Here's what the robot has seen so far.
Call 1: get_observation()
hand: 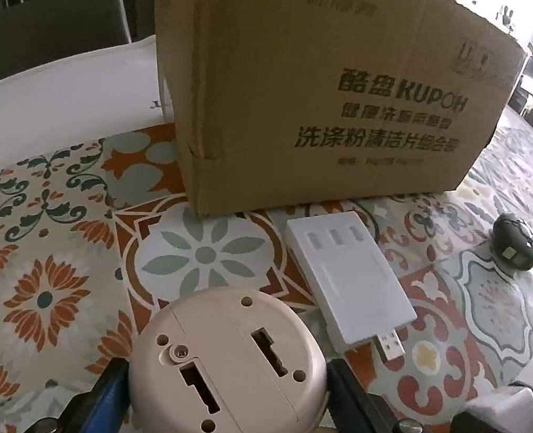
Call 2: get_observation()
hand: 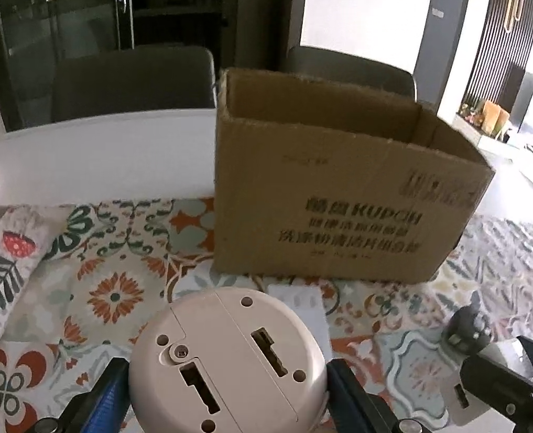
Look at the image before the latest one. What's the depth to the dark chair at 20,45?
14.5 in
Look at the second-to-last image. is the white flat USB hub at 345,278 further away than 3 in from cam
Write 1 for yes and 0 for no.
1
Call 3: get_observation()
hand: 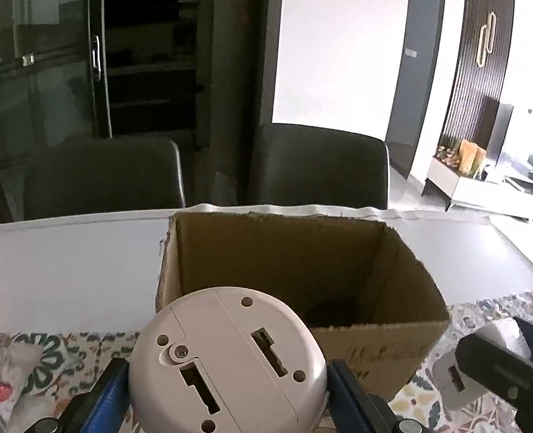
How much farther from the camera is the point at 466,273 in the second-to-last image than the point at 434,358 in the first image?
7.9 in
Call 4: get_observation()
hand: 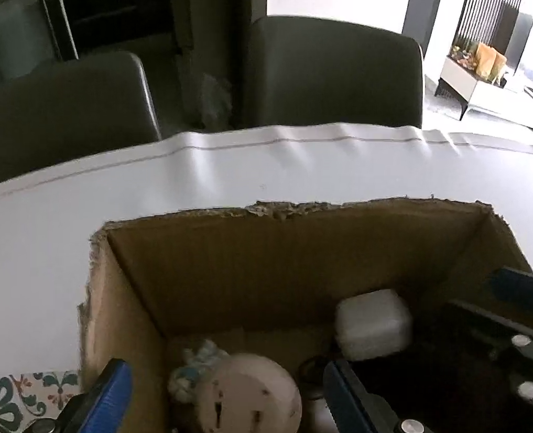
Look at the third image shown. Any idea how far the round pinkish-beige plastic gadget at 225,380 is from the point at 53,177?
26.4 in
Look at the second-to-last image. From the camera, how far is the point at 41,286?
15.5 in
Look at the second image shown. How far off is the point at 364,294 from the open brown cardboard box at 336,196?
4.7 in
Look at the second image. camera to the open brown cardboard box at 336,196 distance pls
9.4 in
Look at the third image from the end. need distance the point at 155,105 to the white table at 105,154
8.4 in
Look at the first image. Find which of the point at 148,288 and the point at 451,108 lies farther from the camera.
The point at 451,108
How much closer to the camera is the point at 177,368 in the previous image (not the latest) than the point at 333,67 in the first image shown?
1.8 in
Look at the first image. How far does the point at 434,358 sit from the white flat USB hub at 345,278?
2.8 in
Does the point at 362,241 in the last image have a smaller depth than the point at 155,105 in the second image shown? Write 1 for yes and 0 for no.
1
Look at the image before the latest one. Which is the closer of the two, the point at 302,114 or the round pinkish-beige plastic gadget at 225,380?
The round pinkish-beige plastic gadget at 225,380
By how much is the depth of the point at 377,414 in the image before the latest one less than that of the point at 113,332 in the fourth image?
2.0 in
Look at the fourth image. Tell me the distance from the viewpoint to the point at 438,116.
83.6 in
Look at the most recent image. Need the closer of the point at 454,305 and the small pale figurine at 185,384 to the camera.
The point at 454,305
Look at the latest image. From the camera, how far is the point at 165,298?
7.4 in
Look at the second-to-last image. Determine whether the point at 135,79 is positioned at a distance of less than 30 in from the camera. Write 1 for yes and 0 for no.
0
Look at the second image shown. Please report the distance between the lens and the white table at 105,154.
17.8 in
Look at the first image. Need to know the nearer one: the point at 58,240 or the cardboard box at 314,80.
The cardboard box at 314,80
